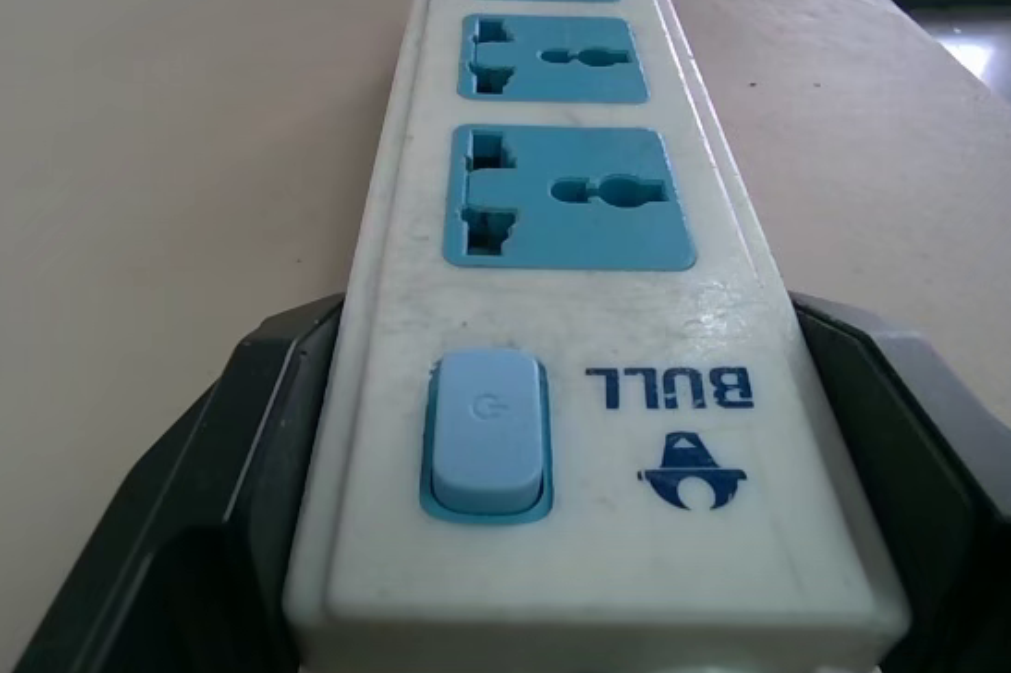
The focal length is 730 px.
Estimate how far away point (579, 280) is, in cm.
9.2
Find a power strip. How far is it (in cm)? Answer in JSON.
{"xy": [584, 470], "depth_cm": 7.3}
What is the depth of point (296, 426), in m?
0.074
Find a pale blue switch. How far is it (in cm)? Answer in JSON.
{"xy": [490, 446], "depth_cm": 7.1}
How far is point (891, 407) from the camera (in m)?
0.071
